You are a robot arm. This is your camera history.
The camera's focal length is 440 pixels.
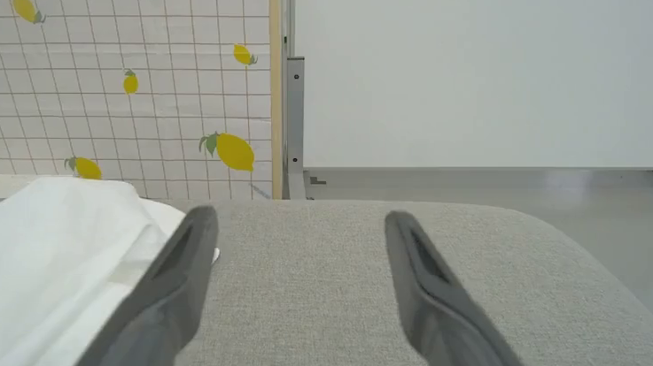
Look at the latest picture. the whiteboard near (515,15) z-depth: 1052 mm
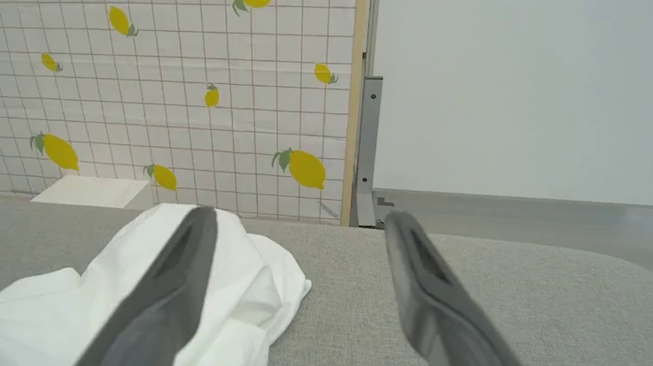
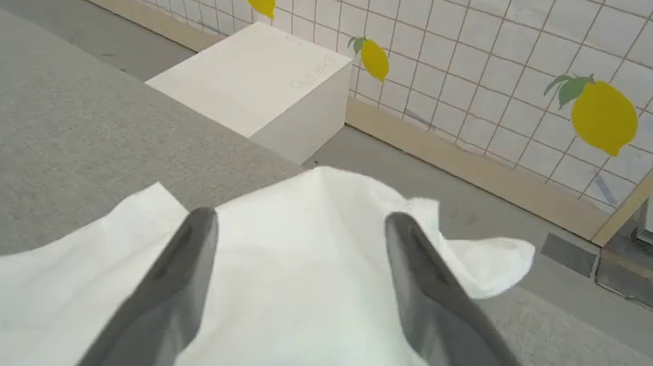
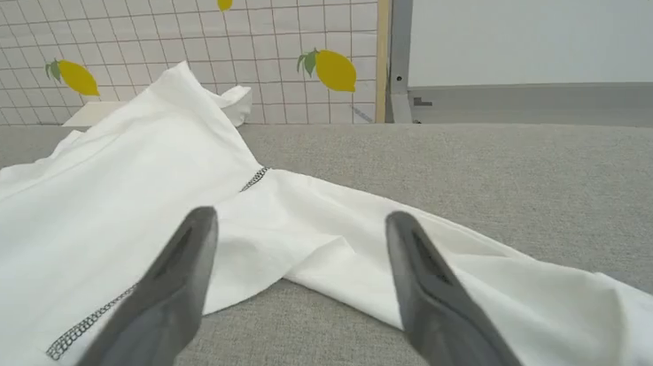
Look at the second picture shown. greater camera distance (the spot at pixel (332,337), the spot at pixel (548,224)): The spot at pixel (548,224)
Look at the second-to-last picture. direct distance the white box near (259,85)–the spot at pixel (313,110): 100 mm
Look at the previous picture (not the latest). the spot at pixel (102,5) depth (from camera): 1106 mm
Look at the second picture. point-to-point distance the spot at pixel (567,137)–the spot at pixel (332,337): 991 mm
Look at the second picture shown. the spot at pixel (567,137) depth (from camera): 1095 mm
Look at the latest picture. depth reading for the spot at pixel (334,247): 267 mm
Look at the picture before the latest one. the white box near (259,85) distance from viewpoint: 696 mm
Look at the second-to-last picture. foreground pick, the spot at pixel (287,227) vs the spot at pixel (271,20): The spot at pixel (287,227)
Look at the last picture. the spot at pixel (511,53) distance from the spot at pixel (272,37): 556 mm
